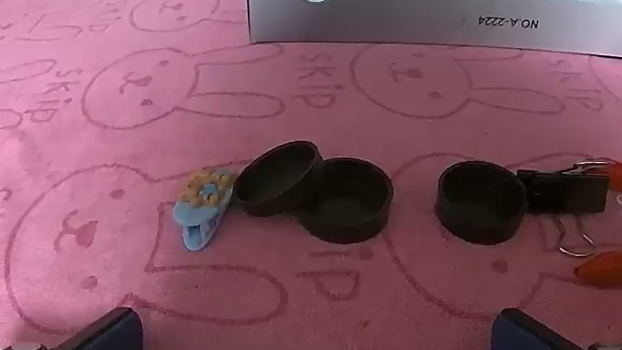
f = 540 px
### If a grasp were aimed at the exact centre of this view, on which side of the grey box at column 468, row 16 would the gripper close, left or right?
left

### Suppose a pointer is wrongly resting on the tilted black cap at column 281, row 179 instead of the black binder clip. To fix it, should it slide right or left in the picture?
right

### Should a person facing the camera turn left to look at the black binder clip?
yes

